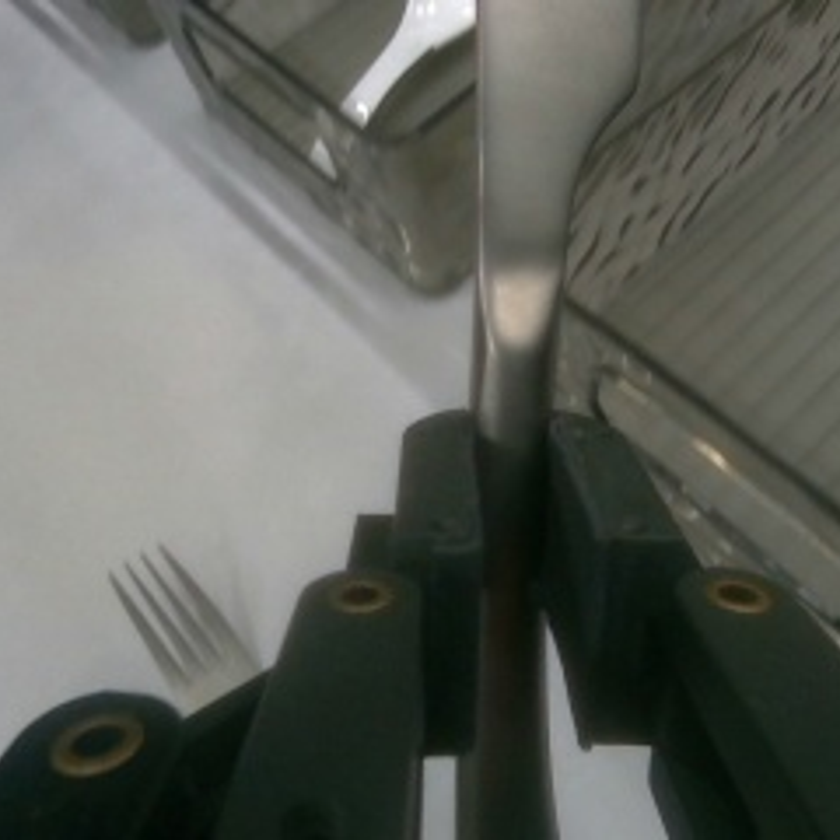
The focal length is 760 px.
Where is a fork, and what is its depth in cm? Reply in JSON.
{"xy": [208, 663], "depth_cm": 22.5}
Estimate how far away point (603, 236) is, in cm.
22.0
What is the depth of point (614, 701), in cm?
7.5
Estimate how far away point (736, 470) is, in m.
0.161
